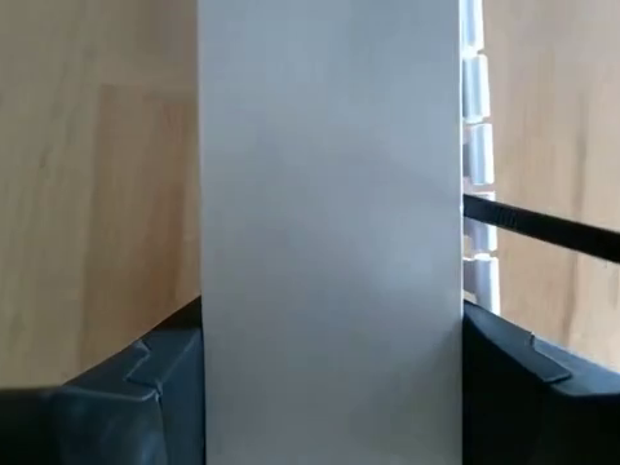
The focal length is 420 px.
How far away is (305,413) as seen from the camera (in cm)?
8.0

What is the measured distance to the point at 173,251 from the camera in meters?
0.137

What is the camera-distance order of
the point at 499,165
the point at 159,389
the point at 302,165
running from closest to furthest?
the point at 159,389
the point at 302,165
the point at 499,165

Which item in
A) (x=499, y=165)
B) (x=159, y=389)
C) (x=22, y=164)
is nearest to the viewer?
(x=159, y=389)

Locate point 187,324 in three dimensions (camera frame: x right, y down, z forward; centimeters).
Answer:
(-2.3, 1.7, 7.7)

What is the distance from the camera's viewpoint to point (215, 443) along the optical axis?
0.079m

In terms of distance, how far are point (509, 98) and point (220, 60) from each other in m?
0.125

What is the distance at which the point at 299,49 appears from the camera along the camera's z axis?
0.255ft

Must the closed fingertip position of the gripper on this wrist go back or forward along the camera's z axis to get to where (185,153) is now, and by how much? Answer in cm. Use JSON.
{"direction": "forward", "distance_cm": 2.7}

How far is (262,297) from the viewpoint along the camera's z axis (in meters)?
0.079

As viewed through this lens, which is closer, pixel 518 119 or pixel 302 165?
pixel 302 165

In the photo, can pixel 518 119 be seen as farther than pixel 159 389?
Yes

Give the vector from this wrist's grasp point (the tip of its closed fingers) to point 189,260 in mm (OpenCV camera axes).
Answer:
(-45, -10, 28)

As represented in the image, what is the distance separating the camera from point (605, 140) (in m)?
0.170

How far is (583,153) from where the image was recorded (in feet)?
0.552

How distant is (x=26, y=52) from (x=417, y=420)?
15.0 cm

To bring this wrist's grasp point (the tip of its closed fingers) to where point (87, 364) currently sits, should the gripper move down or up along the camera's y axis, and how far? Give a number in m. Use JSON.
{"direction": "down", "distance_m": 0.024}

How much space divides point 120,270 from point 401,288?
0.311ft

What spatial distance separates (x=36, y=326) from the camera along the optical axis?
0.420 feet

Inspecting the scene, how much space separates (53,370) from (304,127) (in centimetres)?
11.5

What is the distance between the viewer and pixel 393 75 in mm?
78

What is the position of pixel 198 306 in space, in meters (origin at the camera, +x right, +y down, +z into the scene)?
(-0.023, 0.015, 0.085)

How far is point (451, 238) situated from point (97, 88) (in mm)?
117

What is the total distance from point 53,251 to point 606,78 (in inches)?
8.36

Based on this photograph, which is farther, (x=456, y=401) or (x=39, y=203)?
(x=39, y=203)

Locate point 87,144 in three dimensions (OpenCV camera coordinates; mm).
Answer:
(-71, -28, 130)

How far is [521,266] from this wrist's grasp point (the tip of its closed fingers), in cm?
9.3
